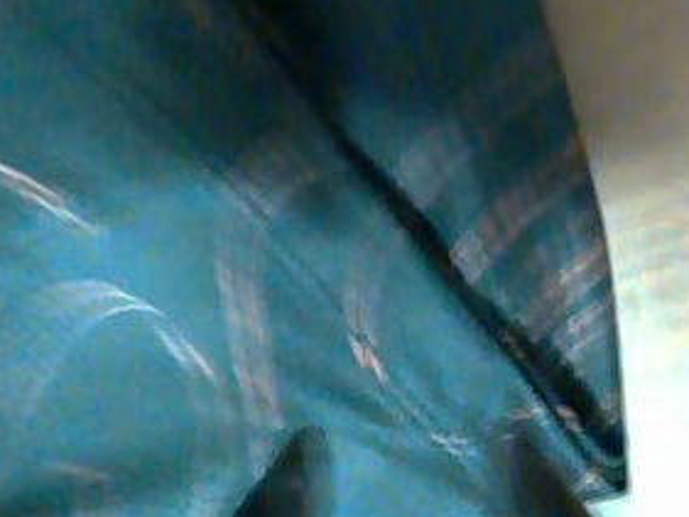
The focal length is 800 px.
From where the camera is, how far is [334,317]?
0.444 feet

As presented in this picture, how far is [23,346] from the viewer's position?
0.472ft

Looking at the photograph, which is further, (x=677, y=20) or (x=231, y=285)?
(x=231, y=285)

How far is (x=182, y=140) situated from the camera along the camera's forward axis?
0.412 feet

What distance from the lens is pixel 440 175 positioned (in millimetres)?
123

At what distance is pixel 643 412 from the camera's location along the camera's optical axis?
138mm

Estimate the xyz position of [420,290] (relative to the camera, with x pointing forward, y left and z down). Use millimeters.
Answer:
(131, -13, 5)

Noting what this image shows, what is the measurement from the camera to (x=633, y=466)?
0.470ft

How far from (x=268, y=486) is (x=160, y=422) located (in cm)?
7.1

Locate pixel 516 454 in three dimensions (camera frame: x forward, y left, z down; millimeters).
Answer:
(87, -19, 21)

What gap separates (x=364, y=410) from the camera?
5.57 inches

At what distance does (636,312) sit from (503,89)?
1.76 inches

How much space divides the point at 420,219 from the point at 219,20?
4.3 cm

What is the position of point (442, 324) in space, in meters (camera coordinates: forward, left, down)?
(0.133, -0.017, 0.011)

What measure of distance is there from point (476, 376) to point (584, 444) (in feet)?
0.080

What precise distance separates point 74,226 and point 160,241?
1.4 centimetres

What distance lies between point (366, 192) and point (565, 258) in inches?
1.33

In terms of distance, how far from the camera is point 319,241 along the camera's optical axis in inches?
5.13

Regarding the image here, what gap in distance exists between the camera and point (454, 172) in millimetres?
123

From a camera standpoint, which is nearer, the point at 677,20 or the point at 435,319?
the point at 677,20
